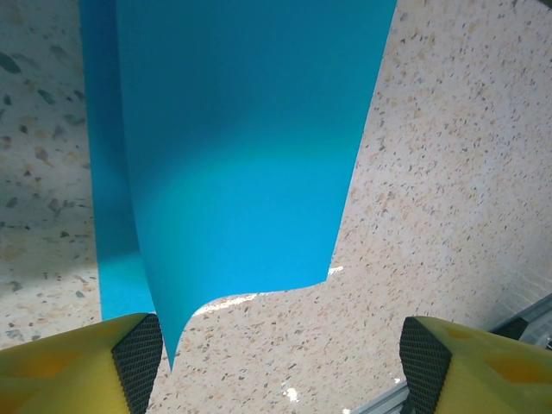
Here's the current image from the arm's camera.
| hand lateral shift for the blue sheet @ [227, 134] | left: 17 mm |
| Cam view up-or-down from the gripper axis for the blue sheet @ [227, 134] | up |
| the blue sheet @ [227, 134] ahead of fingertips along the gripper's pointing direction | 38 mm |
